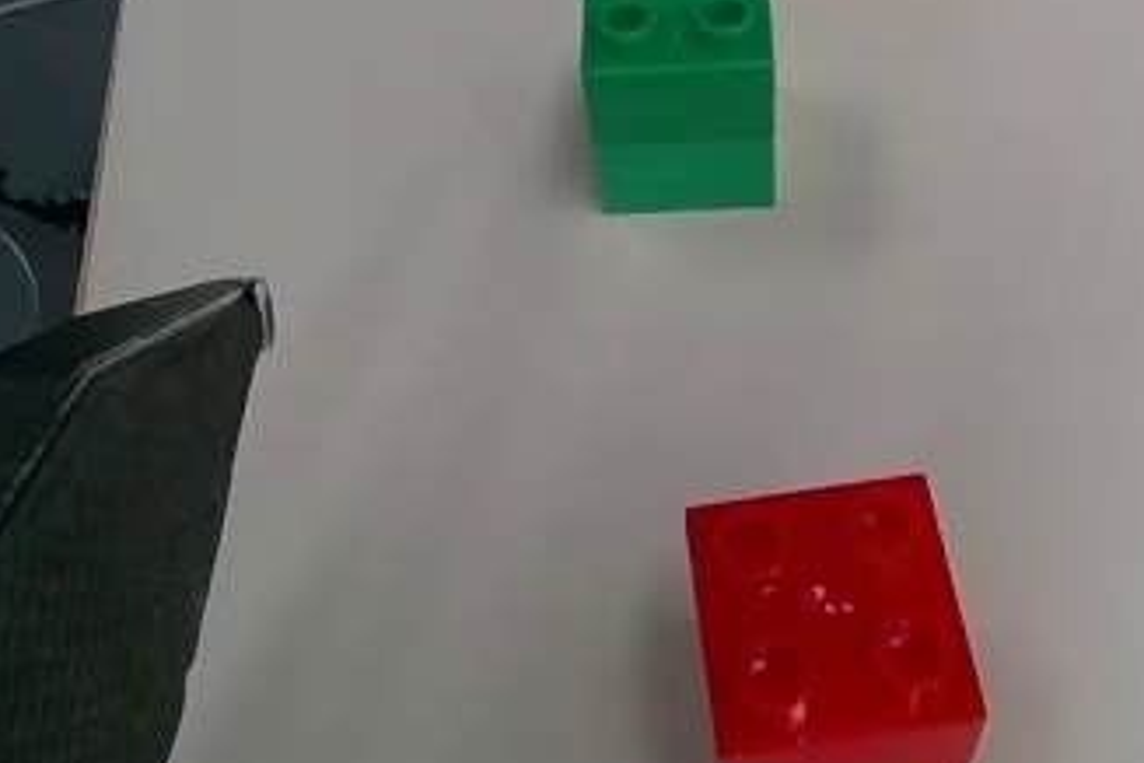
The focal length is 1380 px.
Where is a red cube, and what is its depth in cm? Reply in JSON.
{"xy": [834, 649], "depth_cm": 15.5}
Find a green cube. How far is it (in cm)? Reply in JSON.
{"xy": [680, 71], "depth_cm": 21.3}
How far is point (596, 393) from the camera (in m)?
0.22
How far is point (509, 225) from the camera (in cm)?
24.1
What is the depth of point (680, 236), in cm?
23.7
